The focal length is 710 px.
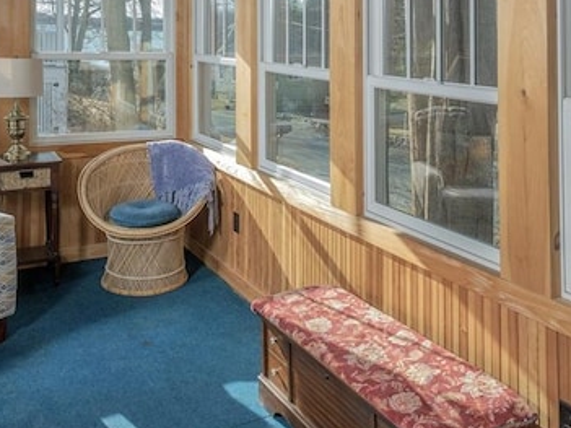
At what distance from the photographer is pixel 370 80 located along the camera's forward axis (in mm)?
3196

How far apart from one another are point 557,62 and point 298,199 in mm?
1831

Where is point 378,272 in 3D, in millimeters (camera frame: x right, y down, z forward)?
(408, 255, 3117)

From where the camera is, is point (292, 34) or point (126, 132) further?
point (126, 132)

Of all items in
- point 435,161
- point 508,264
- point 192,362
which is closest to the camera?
point 508,264

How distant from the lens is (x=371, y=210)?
129 inches

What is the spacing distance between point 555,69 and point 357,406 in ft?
4.18

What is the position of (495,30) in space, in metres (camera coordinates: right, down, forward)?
(0.74, -0.65, 2.45)

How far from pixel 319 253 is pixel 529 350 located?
146 centimetres

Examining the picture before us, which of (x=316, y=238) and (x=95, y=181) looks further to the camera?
(x=95, y=181)

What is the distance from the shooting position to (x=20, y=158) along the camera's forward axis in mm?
4541

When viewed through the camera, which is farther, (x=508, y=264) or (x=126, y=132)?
(x=126, y=132)

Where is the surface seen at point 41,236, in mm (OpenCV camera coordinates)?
(-1712, 155, 5026)

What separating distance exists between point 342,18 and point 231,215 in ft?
5.83

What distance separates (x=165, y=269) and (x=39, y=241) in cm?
107

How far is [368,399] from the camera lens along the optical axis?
229 cm

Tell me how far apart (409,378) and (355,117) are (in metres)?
1.33

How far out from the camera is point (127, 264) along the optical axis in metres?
4.52

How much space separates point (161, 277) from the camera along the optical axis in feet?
14.9

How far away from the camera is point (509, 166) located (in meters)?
2.34

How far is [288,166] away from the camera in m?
4.14

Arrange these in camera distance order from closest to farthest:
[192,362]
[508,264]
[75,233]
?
[508,264] < [192,362] < [75,233]

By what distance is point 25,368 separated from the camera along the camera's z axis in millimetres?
3497
